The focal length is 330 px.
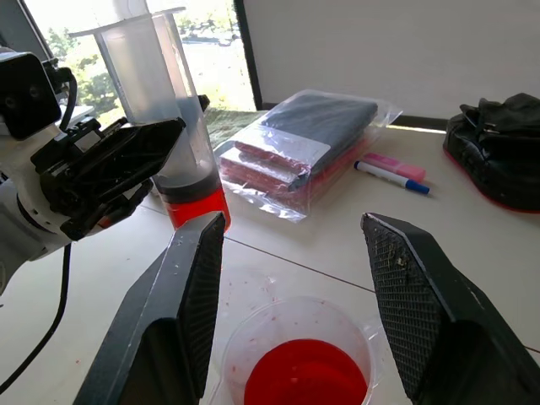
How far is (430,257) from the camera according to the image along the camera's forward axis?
0.227 ft

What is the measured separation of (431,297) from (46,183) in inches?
7.36

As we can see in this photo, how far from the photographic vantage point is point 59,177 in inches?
6.91

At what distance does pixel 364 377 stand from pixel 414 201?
0.27m

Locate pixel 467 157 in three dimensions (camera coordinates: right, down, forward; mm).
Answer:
(253, -53, 418)

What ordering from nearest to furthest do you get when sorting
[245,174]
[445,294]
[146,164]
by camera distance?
[445,294] → [146,164] → [245,174]

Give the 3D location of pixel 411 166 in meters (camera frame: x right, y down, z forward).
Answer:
(0.203, -0.046, 0.465)

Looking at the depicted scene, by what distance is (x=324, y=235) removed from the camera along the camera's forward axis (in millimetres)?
409

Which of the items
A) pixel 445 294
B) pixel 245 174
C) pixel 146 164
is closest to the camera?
pixel 445 294

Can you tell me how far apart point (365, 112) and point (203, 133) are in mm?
399

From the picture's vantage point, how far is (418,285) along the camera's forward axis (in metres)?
0.07

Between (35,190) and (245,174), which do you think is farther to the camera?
(245,174)

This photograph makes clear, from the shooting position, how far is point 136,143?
0.563 ft

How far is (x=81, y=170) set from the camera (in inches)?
6.94

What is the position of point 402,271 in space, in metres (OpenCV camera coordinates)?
(0.031, 0.016, 0.075)

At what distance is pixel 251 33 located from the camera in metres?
0.88

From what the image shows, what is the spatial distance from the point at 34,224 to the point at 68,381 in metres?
0.18

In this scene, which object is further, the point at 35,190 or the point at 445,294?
the point at 35,190

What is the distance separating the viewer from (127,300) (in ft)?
0.21

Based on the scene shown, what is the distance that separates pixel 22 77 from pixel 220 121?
0.56 m

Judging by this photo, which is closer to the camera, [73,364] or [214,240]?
[214,240]

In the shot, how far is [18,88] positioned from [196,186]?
0.10m

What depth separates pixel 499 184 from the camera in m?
0.38
